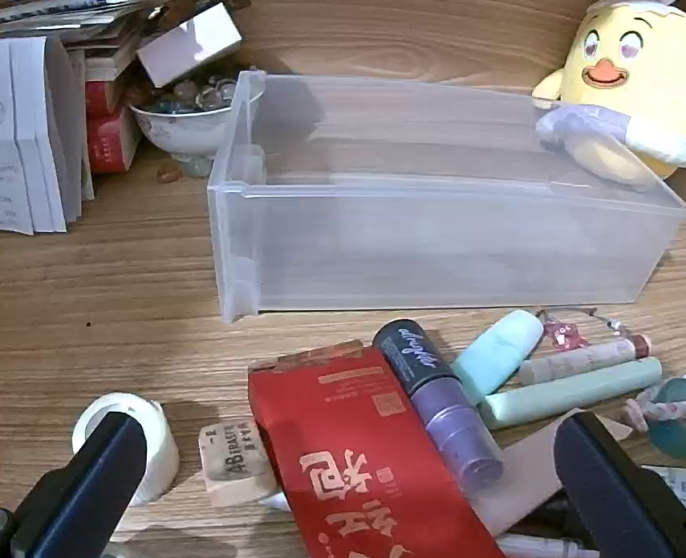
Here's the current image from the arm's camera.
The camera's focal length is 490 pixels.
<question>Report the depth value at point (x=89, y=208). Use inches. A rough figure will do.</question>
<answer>12 inches</answer>
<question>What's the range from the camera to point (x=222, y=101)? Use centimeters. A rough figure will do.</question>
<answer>33 centimeters</answer>
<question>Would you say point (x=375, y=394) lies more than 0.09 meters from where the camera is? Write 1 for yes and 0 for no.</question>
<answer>1</answer>
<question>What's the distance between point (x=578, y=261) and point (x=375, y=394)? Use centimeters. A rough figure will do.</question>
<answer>14 centimeters</answer>
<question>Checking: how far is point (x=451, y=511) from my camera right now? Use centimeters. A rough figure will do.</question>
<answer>14 centimeters</answer>
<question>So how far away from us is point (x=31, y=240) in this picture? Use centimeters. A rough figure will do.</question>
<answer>28 centimeters</answer>
